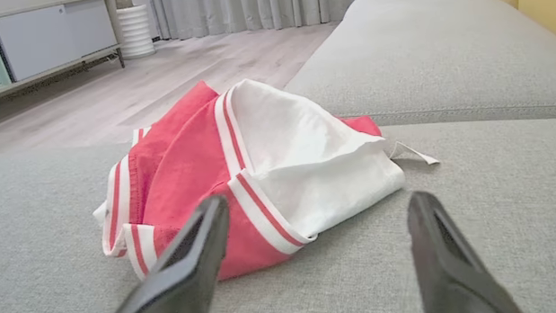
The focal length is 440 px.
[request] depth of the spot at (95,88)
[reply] The camera is 273.6cm from the spot at (95,88).
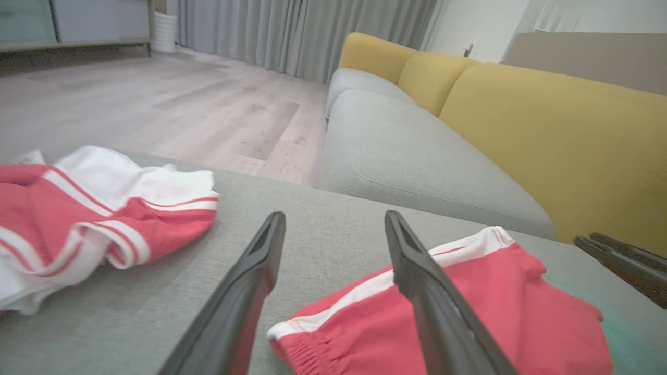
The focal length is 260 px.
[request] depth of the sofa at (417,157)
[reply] The camera is 63.9cm from the sofa at (417,157).
